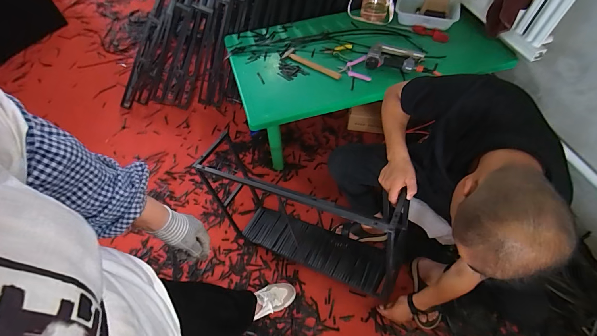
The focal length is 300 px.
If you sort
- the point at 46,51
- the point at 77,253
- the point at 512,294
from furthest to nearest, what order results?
the point at 46,51 > the point at 512,294 > the point at 77,253

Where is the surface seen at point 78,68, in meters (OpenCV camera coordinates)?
(-1.367, -0.615, 1.867)

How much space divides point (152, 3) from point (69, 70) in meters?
0.813

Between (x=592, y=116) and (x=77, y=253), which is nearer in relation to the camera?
(x=77, y=253)

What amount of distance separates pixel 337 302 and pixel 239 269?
422 millimetres

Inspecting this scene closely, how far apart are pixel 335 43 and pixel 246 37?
405 mm

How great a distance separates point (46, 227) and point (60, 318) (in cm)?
6.5

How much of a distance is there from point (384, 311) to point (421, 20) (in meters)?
1.236

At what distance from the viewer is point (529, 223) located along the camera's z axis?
18.16 inches

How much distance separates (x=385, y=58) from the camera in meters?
1.228

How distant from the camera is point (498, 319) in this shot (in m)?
1.137

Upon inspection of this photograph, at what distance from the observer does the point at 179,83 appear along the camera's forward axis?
6.020 ft

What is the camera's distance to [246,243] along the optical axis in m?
1.318

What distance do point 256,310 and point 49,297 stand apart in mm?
1005

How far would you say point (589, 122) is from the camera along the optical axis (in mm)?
1128

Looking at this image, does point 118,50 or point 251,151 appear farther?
point 118,50

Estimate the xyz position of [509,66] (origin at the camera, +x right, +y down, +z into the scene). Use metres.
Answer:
(0.875, -0.418, 1.244)

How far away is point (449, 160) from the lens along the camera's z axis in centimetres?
79.6

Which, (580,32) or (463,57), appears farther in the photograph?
(463,57)

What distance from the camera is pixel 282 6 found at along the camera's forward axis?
69.39 inches

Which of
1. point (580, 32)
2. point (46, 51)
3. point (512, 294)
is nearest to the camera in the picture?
point (512, 294)

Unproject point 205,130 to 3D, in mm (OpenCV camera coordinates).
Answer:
(-518, -212, 1681)

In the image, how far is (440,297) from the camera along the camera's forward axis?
934mm
